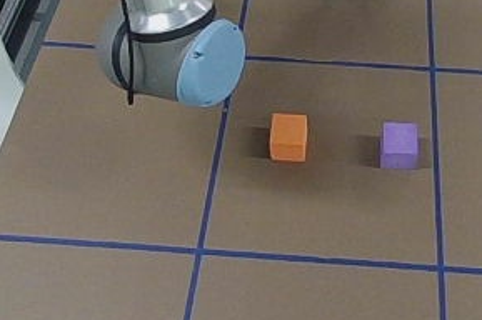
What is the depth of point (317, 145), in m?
1.13
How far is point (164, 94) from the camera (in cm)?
80.9
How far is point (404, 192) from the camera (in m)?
1.08
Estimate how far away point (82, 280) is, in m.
0.99
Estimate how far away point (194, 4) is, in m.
0.77
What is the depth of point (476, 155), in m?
1.12
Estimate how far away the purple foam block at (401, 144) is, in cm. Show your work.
Actual size ≈ 8.7 cm
Endpoints: (401, 120), (401, 169)
Size in pixels = 169 - 120 = 49 px
Focal length ≈ 620 px
Distance = focal length · actual size / size in pixels = 620 · 8.7 / 49 = 110.1 cm
